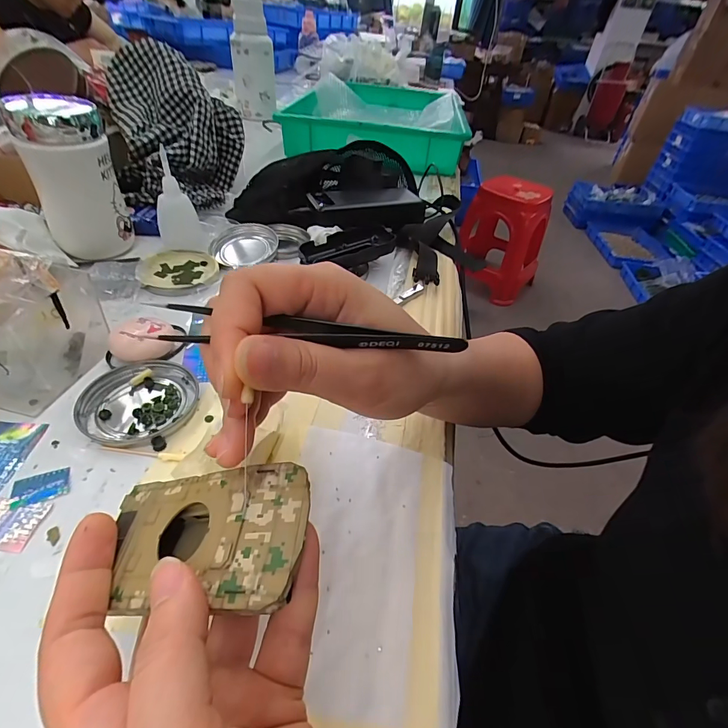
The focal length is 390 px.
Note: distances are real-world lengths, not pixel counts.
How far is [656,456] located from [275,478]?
214 millimetres

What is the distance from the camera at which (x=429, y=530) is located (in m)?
0.24

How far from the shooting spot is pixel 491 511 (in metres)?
1.12

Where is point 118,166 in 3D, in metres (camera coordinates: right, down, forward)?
(-0.328, -0.264, 0.524)

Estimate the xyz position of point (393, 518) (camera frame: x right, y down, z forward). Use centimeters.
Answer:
(1.9, 9.7, 24.6)

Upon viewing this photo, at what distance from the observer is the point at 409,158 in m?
0.73

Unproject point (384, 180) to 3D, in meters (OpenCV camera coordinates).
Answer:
(0.031, -0.286, 0.610)

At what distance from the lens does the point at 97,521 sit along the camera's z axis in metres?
0.15

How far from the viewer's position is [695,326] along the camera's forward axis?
0.741ft

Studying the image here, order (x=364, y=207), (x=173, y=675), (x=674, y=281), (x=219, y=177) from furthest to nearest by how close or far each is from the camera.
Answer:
(x=674, y=281) → (x=219, y=177) → (x=364, y=207) → (x=173, y=675)

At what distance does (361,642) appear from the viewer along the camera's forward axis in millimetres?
197

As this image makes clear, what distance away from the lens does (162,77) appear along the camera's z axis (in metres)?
0.53

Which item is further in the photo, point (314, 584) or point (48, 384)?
point (48, 384)

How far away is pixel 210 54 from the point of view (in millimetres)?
1659

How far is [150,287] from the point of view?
0.40 metres

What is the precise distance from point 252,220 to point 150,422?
309mm

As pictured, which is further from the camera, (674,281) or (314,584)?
(674,281)

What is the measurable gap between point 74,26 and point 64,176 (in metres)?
1.30

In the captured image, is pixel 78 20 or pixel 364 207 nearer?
pixel 364 207

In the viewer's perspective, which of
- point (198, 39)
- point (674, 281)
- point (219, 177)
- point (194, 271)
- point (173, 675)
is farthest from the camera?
point (674, 281)

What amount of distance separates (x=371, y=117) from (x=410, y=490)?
1140mm

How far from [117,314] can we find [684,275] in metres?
2.63

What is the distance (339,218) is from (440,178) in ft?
1.15
